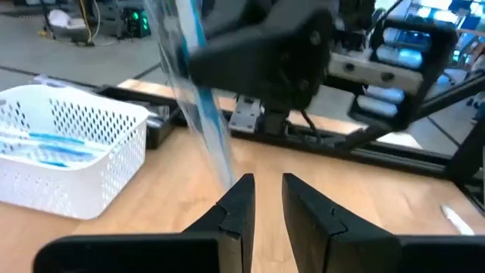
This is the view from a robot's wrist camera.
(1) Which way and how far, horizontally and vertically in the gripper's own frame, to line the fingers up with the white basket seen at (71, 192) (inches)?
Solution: It's 7.3 in to the left and 3.2 in down.
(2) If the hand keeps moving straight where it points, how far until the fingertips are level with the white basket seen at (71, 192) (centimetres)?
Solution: Approximately 11.5 cm.
